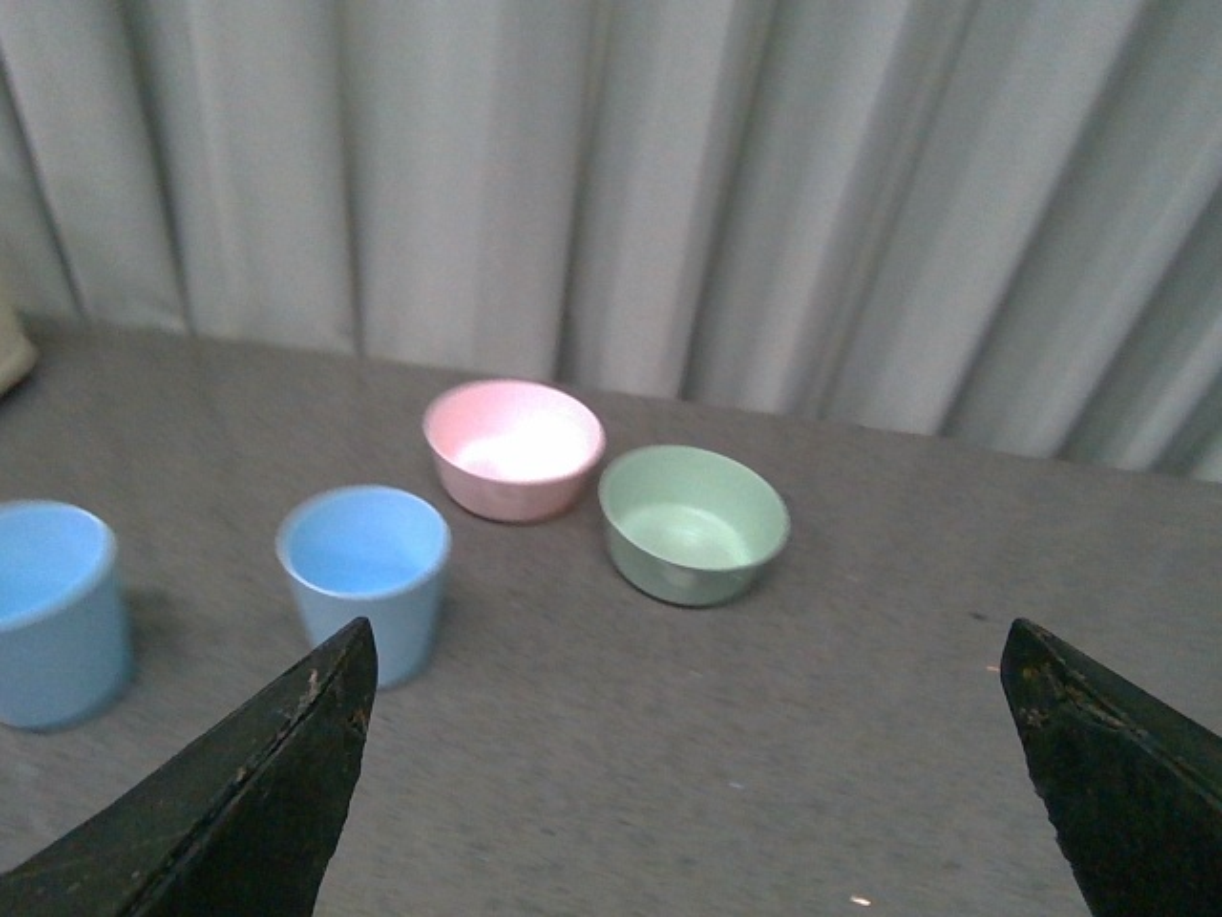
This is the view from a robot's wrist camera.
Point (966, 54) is 30 centimetres above the table.
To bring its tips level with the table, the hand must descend 26 centimetres.
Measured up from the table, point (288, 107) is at 20 centimetres.
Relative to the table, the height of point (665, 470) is 3 centimetres.
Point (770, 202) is 17 centimetres above the table.
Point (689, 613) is 0 centimetres above the table.
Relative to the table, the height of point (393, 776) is 0 centimetres.
